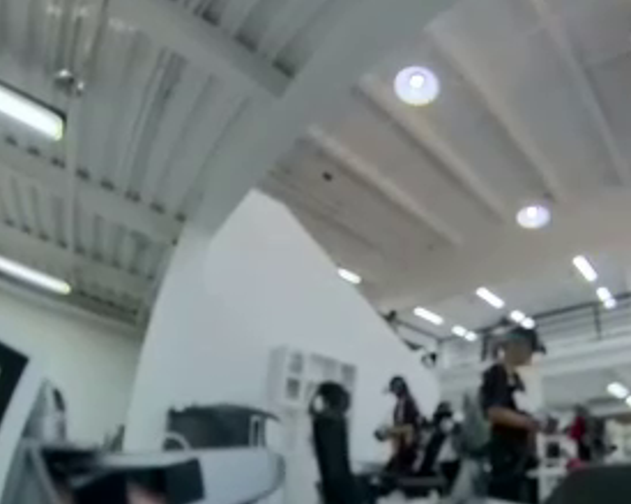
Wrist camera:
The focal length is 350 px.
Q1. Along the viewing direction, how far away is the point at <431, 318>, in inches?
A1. Somewhere near 335.1 in.

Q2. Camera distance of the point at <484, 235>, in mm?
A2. Its depth is about 7602 mm.

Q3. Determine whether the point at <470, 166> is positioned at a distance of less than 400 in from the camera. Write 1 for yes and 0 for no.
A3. 1

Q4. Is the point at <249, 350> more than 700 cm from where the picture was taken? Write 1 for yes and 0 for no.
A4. 0

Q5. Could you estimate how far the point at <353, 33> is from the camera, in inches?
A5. Somewhere near 56.9 in.

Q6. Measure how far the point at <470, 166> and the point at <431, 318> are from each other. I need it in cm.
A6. I'd say 402.8 cm.

